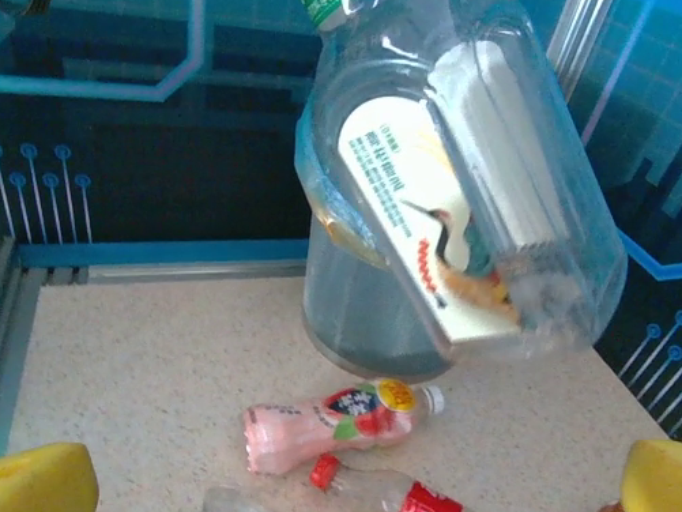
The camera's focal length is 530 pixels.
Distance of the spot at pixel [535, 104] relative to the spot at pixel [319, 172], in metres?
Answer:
Best guess: 0.354 metres.
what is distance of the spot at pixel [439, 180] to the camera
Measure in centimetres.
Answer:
14.4 centimetres.
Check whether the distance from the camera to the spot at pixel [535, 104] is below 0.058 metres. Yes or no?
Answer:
no
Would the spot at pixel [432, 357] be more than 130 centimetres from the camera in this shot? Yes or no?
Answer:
no
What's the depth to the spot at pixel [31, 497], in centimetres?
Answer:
Depth: 7.5 centimetres.
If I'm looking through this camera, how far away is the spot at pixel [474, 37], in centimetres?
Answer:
13.4 centimetres from the camera.
